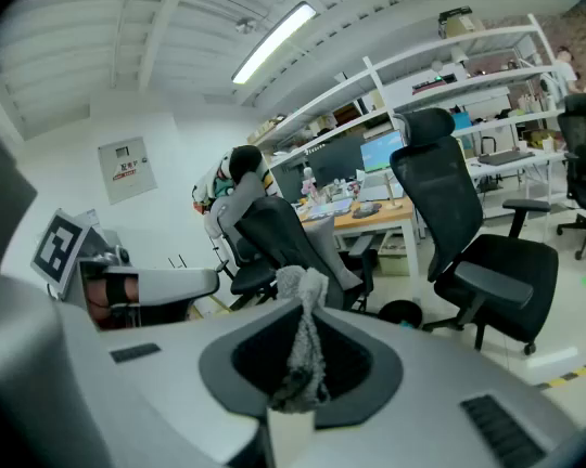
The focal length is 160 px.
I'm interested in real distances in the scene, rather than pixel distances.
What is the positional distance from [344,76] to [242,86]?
1.782m

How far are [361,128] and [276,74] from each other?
79.20 inches

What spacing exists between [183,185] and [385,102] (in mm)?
2278

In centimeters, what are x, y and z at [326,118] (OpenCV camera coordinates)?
(44.4, -160.9, 192.1)

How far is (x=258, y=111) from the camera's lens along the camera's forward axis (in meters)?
2.740

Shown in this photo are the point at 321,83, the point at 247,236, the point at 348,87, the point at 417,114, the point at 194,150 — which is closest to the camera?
the point at 417,114

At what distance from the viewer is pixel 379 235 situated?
1802 millimetres

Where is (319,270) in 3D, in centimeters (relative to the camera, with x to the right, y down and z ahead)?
(11.0, 15.4, 68.1)

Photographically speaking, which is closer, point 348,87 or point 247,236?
point 247,236

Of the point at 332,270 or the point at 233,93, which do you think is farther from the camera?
the point at 233,93

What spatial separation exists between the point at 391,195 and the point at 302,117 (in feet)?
6.156

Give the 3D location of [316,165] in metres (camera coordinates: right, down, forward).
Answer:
(0.230, -0.694, 1.544)

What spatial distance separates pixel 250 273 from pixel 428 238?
1.911 m

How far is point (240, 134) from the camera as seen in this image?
241.1cm

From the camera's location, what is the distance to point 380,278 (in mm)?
1343

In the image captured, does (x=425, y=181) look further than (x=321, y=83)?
No

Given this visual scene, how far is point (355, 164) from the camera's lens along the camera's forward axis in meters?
1.292

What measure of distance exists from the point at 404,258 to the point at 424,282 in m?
0.261

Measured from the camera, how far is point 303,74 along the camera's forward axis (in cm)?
193.6

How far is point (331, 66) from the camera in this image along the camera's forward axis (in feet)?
5.645

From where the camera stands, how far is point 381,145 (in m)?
0.988

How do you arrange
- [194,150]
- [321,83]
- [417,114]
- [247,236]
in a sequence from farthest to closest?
[321,83] → [194,150] → [247,236] → [417,114]

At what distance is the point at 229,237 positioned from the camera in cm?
179.3
